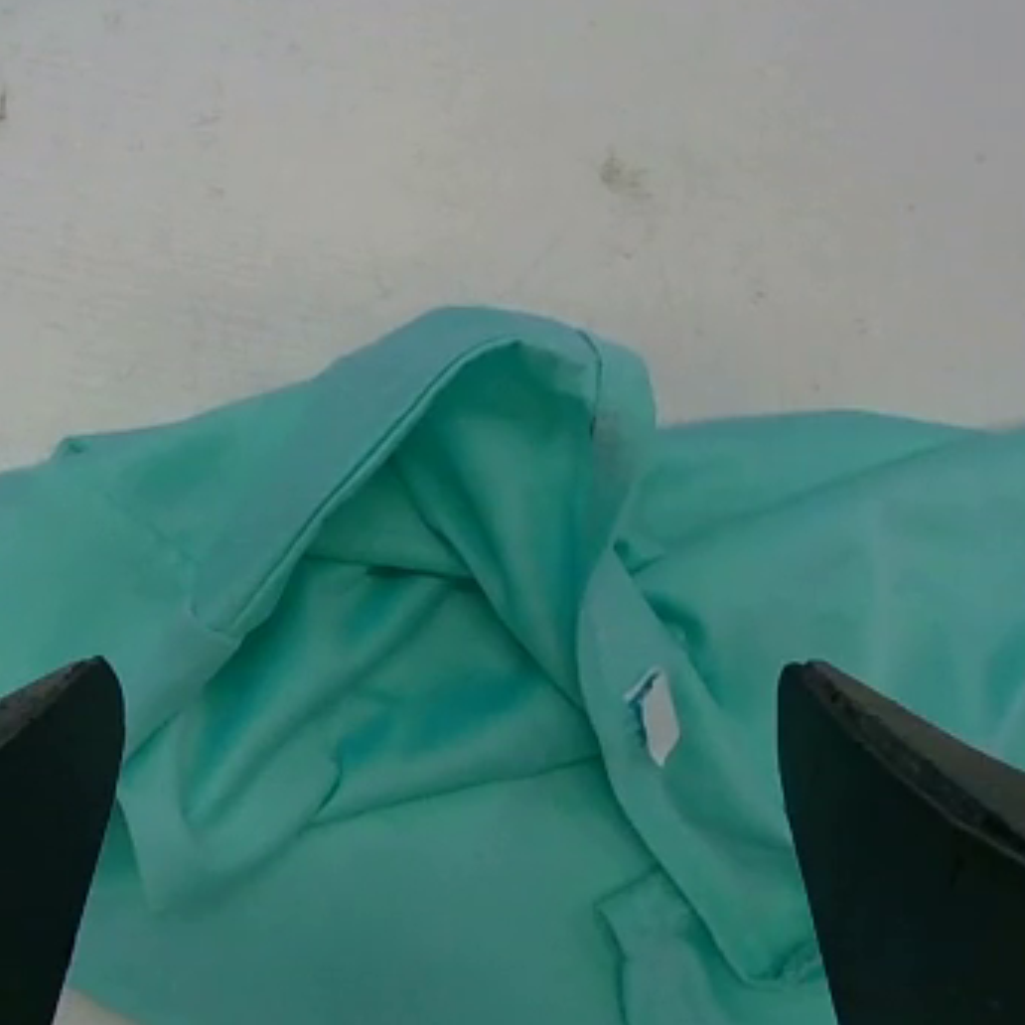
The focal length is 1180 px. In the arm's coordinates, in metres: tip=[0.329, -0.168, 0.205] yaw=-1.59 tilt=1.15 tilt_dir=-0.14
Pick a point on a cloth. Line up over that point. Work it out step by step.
Cloth: pixel (448, 627)
Where the gripper would land: (312, 769)
Error right in the picture ≈ 0.038 m
Error up in the picture ≈ 0.042 m
Picture right, in the arm's axes = (cos(yaw), sin(yaw)) = (cos(-1.59), sin(-1.59)) = (-0.019, -1.000)
Picture up, in the arm's axes = (-sin(yaw), cos(yaw)) = (1.000, -0.019)
Move = error right · picture right + error up · picture up = 0.038 · (-0.019, -1.000) + 0.042 · (1.000, -0.019) = (0.041, -0.039) m
Goal = tip + move = (0.329, -0.168) + (0.041, -0.039) = (0.370, -0.207) m
Length of the move = √(0.041² + (-0.039)²) = 0.057 m
Lined up to begin with (within 0.02 m)? 0.057 ≥ 0.02, so no
